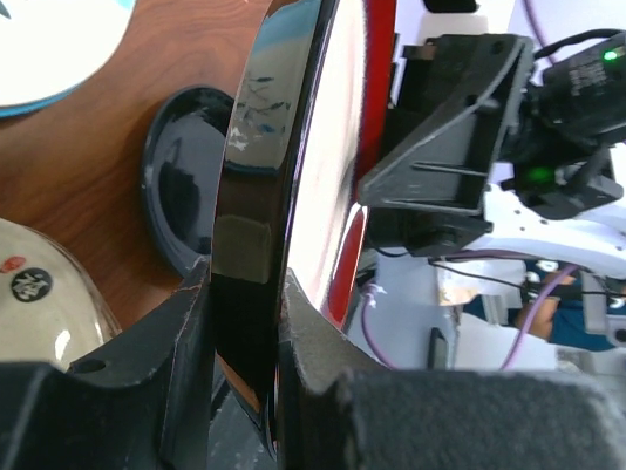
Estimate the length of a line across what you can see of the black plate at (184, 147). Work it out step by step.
True span: about 12.2 cm
Edge pixels: (167, 261), (194, 86)
Span in the image = sqrt((194 - 167)^2 + (261 - 86)^2) = 177 px
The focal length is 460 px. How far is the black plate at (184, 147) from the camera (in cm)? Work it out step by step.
Depth = focal length * true span / span in the image = 460 * 12.2 / 177 = 31.7 cm
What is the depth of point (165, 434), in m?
0.067
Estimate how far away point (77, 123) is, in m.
0.257
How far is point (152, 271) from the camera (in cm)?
29.4
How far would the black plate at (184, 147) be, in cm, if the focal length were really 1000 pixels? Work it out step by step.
Depth = focal length * true span / span in the image = 1000 * 12.2 / 177 = 68.9 cm
